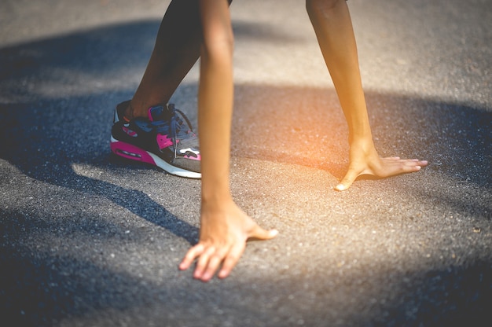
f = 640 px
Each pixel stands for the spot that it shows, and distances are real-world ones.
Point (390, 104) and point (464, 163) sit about 0.3 m from each other.
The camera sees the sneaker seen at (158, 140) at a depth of 1.4 m.
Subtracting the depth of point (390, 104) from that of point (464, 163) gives -0.3 m.
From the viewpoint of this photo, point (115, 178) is 1.4 m away.
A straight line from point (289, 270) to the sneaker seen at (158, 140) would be 0.5 m long.
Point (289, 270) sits 1.2 m from the camera.
